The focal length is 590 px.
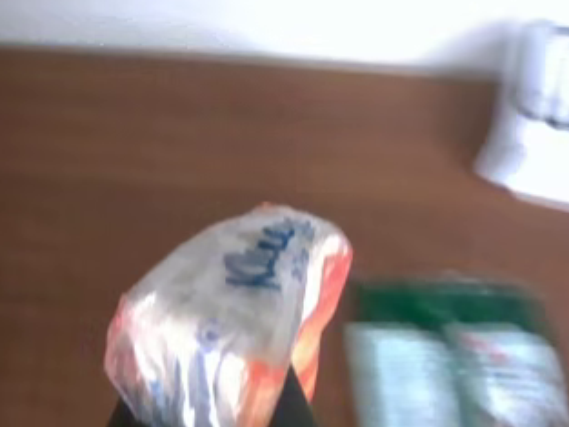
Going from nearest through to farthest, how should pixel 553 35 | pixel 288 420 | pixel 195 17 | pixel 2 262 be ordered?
pixel 288 420 → pixel 2 262 → pixel 553 35 → pixel 195 17

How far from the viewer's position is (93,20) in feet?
1.758

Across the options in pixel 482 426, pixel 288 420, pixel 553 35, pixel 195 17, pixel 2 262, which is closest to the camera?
pixel 288 420

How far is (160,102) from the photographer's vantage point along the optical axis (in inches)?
21.40

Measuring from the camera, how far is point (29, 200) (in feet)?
1.578

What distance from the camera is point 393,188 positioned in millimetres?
523

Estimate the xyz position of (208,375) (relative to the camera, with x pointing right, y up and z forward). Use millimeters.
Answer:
(-9, -19, 69)

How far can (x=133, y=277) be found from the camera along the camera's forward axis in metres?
0.460

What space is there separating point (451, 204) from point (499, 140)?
64 mm

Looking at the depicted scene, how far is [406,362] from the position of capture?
44.0 cm

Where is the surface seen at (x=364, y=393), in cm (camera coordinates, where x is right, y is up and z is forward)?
(5.4, -12.5, 43.3)

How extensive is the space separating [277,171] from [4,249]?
239 millimetres

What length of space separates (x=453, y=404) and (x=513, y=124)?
217 millimetres

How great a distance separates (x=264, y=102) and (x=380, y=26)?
0.412 feet

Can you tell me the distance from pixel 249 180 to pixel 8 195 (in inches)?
8.26

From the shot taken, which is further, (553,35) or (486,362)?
(553,35)

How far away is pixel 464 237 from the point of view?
508mm

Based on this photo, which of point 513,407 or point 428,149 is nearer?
point 513,407

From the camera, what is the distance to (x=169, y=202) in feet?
1.622

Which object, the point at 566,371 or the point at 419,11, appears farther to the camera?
the point at 419,11

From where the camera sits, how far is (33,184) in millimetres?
489

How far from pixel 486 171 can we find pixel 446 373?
0.184 metres

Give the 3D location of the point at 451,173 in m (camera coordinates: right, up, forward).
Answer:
(0.142, 0.036, 0.536)
